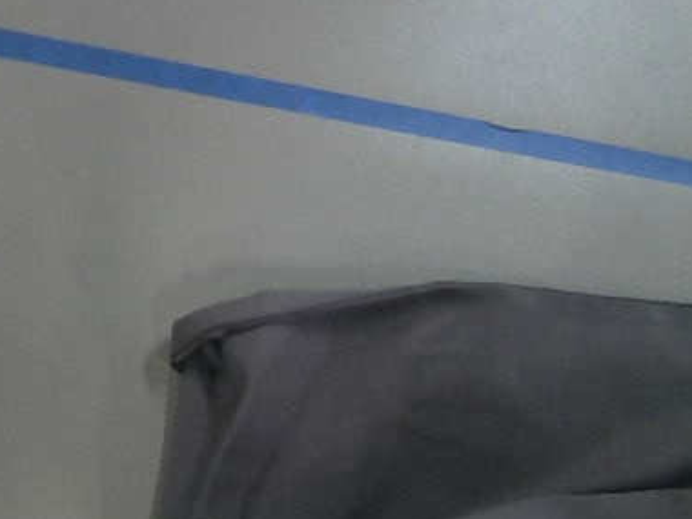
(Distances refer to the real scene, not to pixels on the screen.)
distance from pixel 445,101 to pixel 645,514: 155mm
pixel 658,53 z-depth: 329mm
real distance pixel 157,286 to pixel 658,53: 206mm
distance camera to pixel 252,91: 292mm
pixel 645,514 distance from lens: 277mm
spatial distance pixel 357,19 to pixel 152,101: 80mm
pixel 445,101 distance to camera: 307mm
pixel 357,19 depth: 307mm
